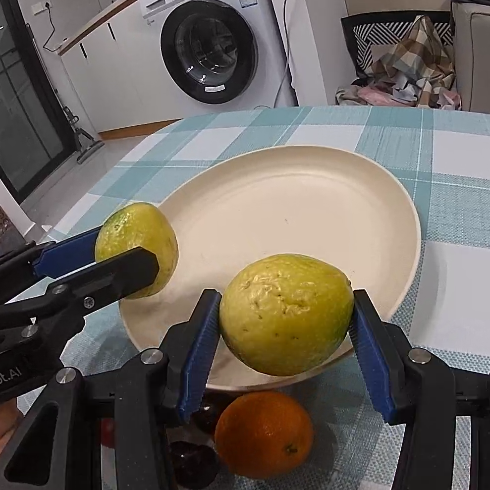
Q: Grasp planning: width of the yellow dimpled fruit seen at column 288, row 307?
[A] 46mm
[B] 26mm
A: A
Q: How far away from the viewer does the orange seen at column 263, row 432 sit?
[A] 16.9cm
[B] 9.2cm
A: B
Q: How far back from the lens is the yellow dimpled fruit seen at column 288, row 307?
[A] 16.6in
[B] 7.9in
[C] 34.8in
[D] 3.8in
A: D
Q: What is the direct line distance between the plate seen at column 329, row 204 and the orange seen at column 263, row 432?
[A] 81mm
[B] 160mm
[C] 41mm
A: B
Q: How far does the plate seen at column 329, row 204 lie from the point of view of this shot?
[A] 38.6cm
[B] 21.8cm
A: B
